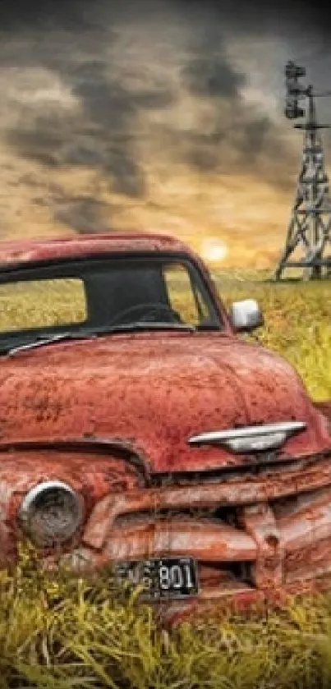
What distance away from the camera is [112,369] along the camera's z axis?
17.1 ft

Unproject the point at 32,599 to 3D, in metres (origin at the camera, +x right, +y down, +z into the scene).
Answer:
(-0.39, 0.74, 4.37)

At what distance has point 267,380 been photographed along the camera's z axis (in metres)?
5.22

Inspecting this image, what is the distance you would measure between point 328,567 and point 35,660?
117cm

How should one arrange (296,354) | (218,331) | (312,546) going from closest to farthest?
(312,546), (218,331), (296,354)

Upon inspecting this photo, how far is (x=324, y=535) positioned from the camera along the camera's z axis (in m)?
4.88

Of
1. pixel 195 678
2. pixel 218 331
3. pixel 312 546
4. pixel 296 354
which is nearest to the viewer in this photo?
pixel 195 678

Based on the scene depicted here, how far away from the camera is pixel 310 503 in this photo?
492cm

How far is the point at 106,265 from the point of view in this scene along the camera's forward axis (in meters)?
6.46

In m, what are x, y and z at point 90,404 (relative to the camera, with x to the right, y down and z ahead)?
(-0.25, 0.20, 4.96)

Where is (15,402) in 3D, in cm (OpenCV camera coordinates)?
(-51, 20, 508)

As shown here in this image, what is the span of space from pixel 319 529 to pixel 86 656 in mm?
1009

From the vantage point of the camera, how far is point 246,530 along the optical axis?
4707 millimetres

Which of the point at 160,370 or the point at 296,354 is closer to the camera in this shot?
the point at 160,370

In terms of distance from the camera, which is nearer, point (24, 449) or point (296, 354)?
point (24, 449)

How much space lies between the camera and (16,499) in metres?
4.57

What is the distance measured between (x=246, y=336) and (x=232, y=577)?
312cm

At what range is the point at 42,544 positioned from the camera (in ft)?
14.9

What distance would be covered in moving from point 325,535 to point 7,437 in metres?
1.08

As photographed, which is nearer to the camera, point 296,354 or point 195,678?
point 195,678

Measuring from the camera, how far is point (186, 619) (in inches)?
180

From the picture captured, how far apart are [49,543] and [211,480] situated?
582 millimetres

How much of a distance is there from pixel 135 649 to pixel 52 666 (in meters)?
0.27
